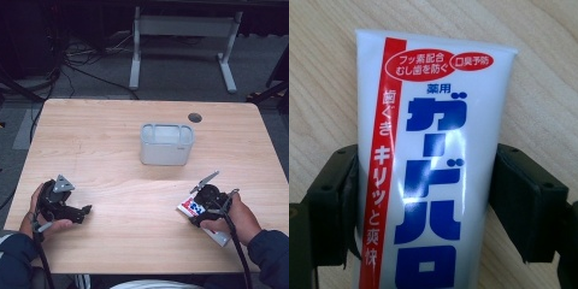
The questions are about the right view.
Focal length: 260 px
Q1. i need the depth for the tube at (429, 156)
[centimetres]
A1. About 7.9 centimetres from the camera.

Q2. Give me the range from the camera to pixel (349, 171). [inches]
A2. The camera is 2.9 inches from pixel (349, 171).

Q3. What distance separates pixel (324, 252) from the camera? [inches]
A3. Pixel (324, 252) sits about 2.6 inches away.

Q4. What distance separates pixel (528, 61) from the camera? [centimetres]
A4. About 11.5 centimetres from the camera.

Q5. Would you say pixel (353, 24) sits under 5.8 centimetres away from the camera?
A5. No.

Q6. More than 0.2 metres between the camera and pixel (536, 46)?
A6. No.

